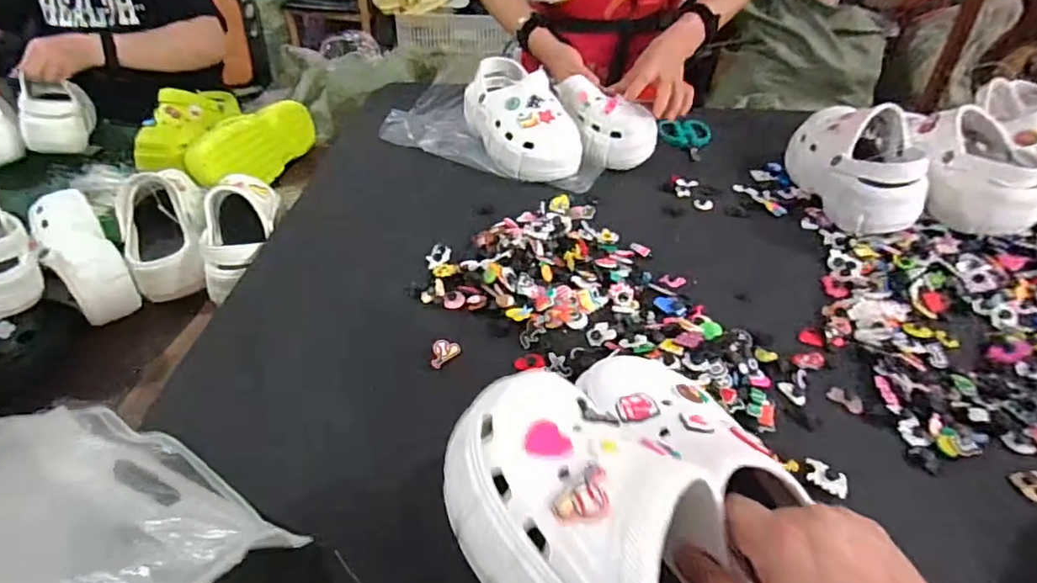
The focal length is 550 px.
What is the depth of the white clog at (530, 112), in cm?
86.2
